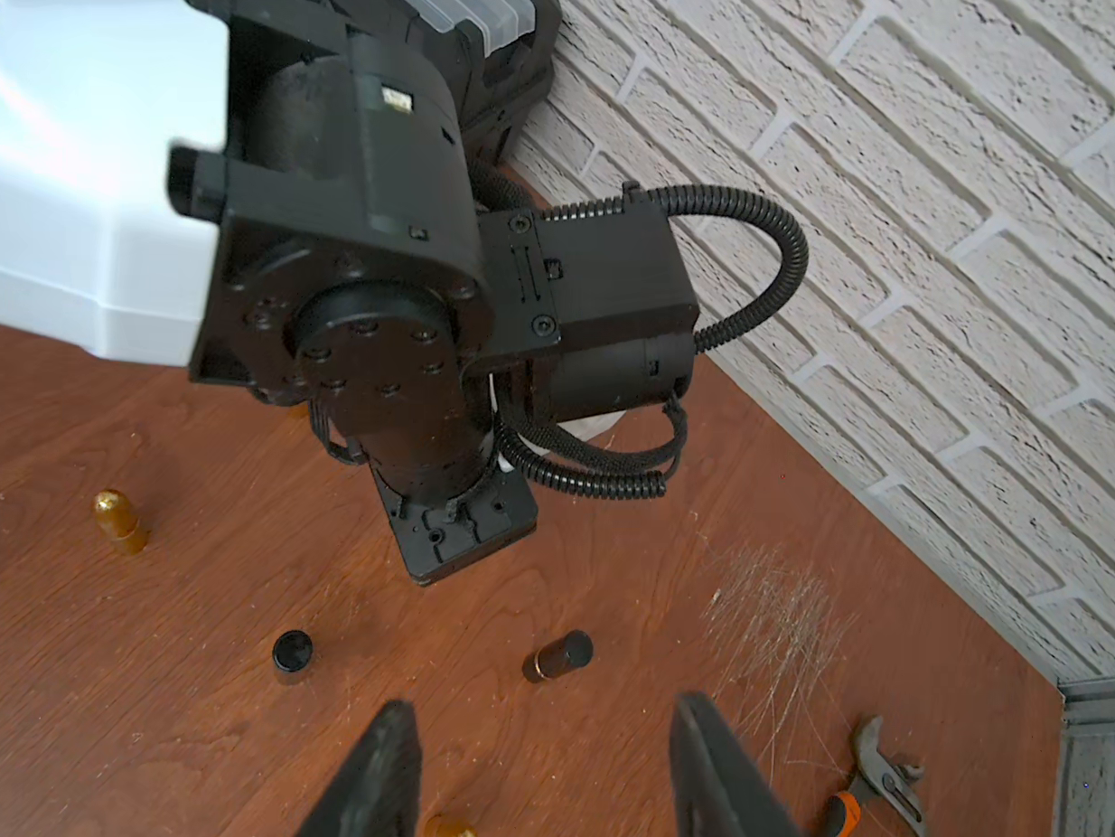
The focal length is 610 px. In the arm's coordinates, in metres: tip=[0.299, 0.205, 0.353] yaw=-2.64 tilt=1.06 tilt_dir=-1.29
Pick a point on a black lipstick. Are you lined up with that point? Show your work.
Black lipstick: pixel (558, 656)
Spot straight below the gripper: (352, 778)
Offset right in the image ≈ 0.109 m
Offset up in the image ≈ 0.061 m
Image right, in the arm's axes = (cos(yaw), sin(yaw)) = (cos(-2.64), sin(-2.64)) = (-0.877, -0.481)
Image up, in the arm's axes = (-sin(yaw), cos(yaw)) = (0.481, -0.877)
Move = offset right × image right + offset up × image up = 0.109 × (-0.877, -0.481) + 0.061 × (0.481, -0.877) = (-0.066, -0.106) m
New position = tip + move = (0.299, 0.205) + (-0.066, -0.106) = (0.233, 0.099) m
Distance to move = √((-0.066)² + (-0.106)²) = 0.125 m
Lined up (within 0.02 m)? 0.125 ≥ 0.02, so no
